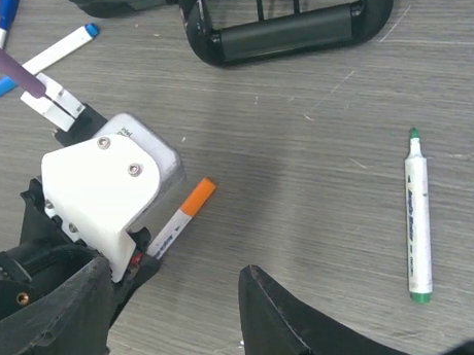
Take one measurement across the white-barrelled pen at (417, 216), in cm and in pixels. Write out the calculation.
True span ≈ 11.3 cm
Endpoints: (413, 128), (421, 302)
Span in the image = √((421 - 413)² + (302 - 128)²) = 174 px
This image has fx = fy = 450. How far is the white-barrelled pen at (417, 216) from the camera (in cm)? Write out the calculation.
Distance = focal length × true span / span in the image = 450 × 11.3 / 174 = 29.2 cm
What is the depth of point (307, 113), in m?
0.317
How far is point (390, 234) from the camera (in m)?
0.295
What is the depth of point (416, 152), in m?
0.284
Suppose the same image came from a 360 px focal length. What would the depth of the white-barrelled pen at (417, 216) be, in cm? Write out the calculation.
Distance = focal length × true span / span in the image = 360 × 11.3 / 174 = 23.4 cm
